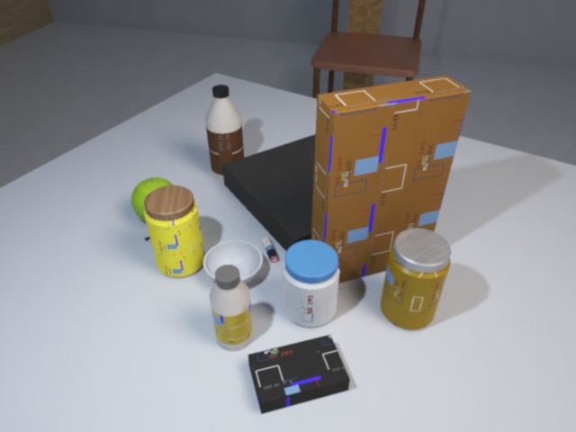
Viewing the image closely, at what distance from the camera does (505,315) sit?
66.7cm

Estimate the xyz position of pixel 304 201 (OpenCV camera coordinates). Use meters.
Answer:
(0.029, -0.025, 0.797)

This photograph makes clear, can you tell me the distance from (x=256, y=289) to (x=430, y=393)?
282 millimetres

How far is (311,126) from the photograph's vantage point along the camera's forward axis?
1106 mm

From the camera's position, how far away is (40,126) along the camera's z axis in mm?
2434

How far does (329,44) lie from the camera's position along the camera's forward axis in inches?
81.30

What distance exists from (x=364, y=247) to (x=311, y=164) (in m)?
0.260

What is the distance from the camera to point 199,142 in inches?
41.21

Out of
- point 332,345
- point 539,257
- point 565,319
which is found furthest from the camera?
point 539,257

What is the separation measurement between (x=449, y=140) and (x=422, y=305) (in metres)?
0.219

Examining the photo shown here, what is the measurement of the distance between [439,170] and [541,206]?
35.1 cm

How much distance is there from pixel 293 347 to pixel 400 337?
154mm

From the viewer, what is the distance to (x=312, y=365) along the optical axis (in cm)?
57.3

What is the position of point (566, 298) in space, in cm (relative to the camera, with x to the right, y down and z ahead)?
(41.5, 12.3, 69.2)

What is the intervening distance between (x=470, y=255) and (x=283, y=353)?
369 mm

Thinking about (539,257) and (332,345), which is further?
(539,257)

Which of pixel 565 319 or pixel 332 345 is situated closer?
pixel 332 345

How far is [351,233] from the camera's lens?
2.149 feet

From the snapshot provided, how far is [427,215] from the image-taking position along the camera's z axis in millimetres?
687

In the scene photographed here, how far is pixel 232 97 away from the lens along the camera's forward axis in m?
1.229

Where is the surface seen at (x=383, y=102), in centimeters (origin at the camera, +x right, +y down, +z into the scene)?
(11.3, -13.4, 54.6)

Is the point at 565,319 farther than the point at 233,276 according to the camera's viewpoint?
Yes

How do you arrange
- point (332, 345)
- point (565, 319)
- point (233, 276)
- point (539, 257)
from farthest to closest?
point (539, 257), point (565, 319), point (332, 345), point (233, 276)
